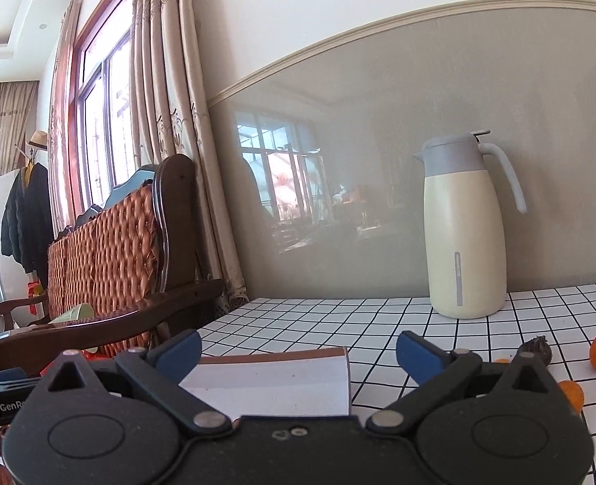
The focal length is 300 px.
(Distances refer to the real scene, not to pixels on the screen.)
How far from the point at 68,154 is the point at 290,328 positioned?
6.801 feet

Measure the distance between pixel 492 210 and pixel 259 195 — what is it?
0.54 m

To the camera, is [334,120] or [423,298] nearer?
[423,298]

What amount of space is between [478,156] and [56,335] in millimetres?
735

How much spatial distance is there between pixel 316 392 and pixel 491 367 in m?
0.26

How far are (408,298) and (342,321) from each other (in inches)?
5.67

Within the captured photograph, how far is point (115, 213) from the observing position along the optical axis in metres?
0.84

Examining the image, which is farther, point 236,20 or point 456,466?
point 236,20

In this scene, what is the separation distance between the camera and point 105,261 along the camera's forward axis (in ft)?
2.82

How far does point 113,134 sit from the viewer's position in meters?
1.39

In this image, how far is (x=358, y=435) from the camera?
50 mm

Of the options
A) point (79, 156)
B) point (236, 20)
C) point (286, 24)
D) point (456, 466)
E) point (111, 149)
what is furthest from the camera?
point (79, 156)

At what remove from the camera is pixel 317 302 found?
635 millimetres

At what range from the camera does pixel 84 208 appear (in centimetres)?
171.8

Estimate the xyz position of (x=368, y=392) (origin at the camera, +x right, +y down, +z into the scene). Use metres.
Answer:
(0.076, 0.160, 0.291)

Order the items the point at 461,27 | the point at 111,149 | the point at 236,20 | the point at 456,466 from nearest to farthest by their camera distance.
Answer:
the point at 456,466, the point at 461,27, the point at 236,20, the point at 111,149

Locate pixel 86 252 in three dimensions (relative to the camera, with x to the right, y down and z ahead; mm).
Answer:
(-864, 27, 1017)

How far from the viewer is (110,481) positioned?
31mm

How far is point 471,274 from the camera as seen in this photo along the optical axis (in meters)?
0.38

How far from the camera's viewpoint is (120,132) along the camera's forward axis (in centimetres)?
135.3

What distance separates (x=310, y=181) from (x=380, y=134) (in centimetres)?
18.9

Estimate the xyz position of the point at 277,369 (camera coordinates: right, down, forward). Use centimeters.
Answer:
(-2.4, 14.5, 32.7)

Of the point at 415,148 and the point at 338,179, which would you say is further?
the point at 338,179
